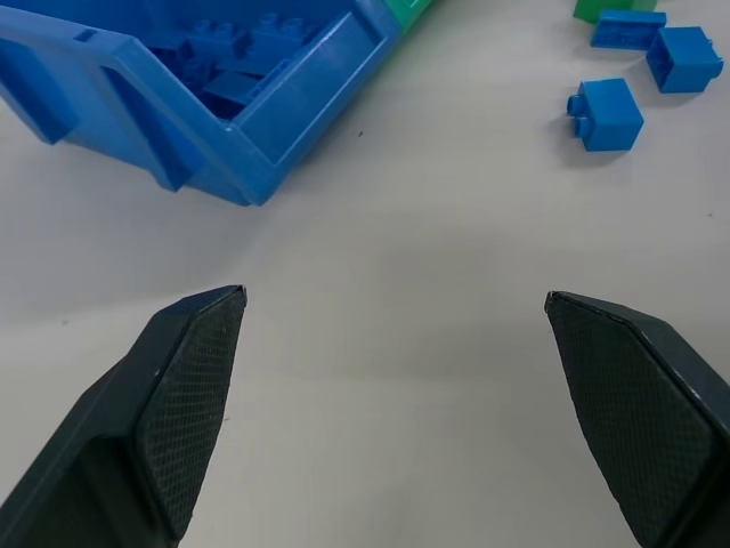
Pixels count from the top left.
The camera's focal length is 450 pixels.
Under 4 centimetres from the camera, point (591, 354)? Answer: No.
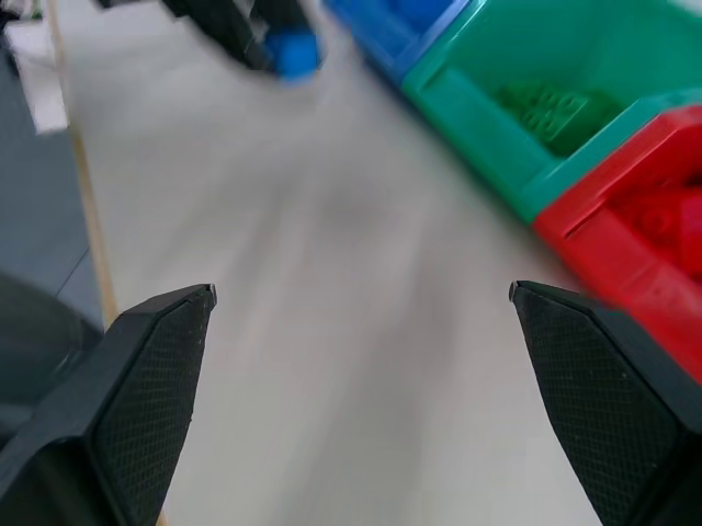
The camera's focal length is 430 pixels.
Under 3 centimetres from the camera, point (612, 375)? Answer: No.
